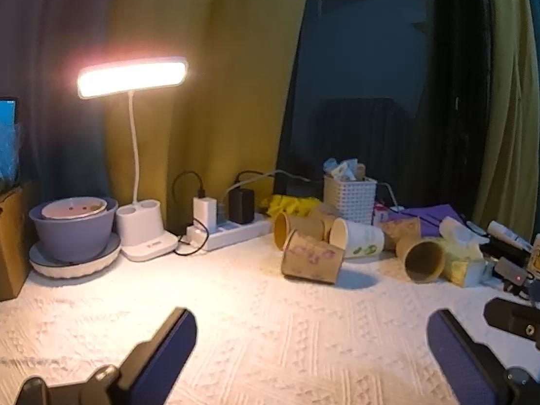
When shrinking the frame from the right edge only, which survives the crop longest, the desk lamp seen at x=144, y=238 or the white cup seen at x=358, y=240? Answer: the desk lamp
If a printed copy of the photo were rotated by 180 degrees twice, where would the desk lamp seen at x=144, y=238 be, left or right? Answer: left
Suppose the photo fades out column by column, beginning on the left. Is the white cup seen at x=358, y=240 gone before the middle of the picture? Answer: no
